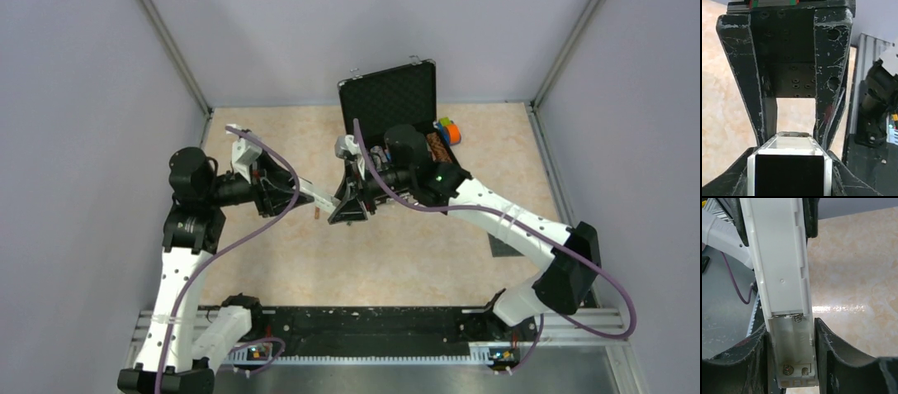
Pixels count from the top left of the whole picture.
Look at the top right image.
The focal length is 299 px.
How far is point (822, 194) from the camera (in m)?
0.102
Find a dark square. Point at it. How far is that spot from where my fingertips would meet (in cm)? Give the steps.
Where the fingertips would meet: at (788, 158), depth: about 14.9 cm
Dark square: at (788, 185), depth: about 10.2 cm
Forward = object depth - fingertip depth = 10.2 - 14.9 = -4.7 cm
Right of the fingertips: about 0.0 cm
Down from the fingertips: about 0.3 cm
Straight-line distance = sqrt(forward^2 + right^2 + down^2) = sqrt((-4.7)^2 + 0.0^2 + 0.3^2) = 4.7 cm
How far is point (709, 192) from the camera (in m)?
0.091
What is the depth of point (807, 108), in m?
0.668
